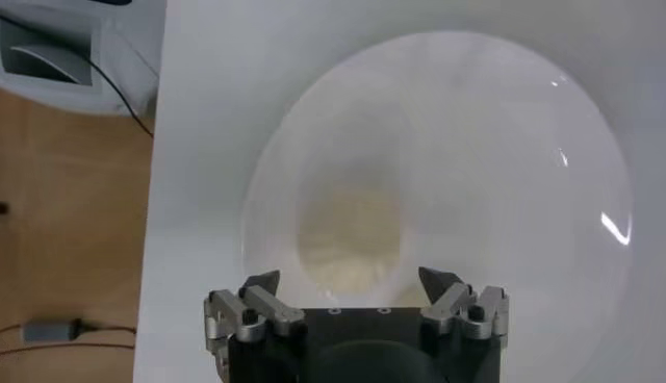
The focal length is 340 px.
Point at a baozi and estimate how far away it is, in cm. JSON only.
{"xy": [349, 234], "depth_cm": 27.2}
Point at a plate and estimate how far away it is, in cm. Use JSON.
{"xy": [500, 156], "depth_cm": 27.9}
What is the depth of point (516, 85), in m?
0.261
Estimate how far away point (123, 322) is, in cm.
100.1
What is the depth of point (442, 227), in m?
0.283
